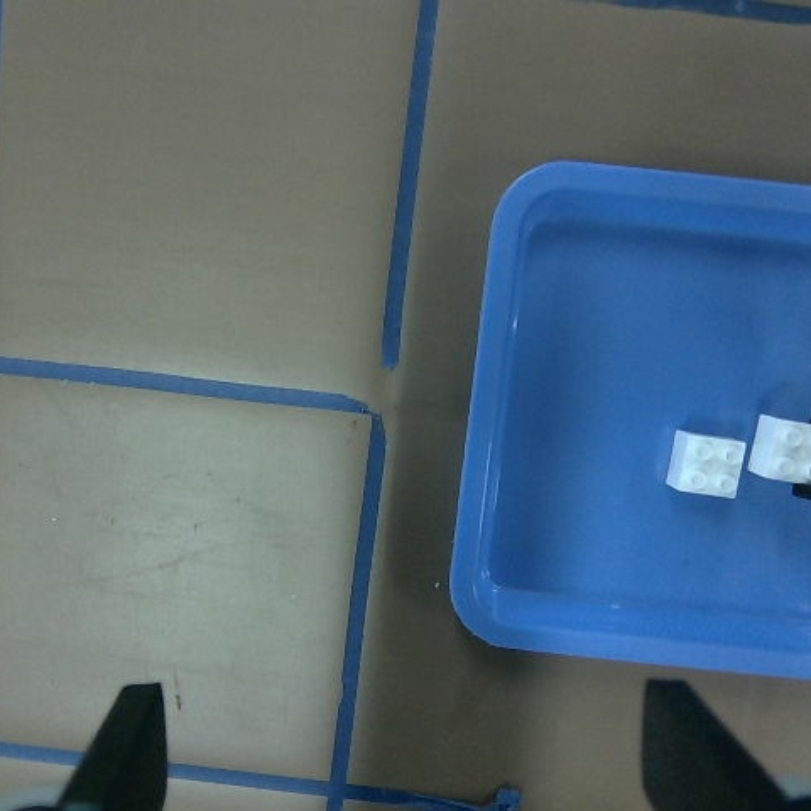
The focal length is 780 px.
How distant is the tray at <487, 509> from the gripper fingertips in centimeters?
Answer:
30.7
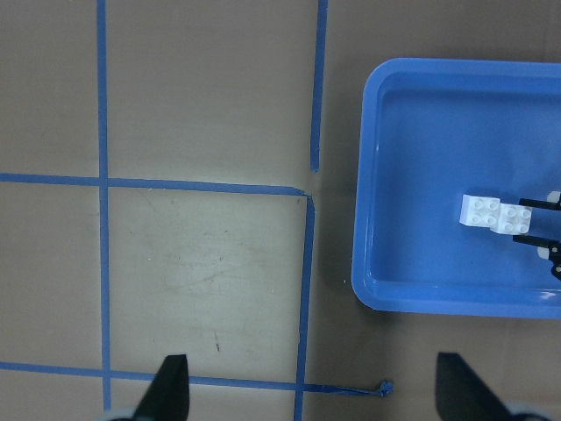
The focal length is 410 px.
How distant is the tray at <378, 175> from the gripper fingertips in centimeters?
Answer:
32.5
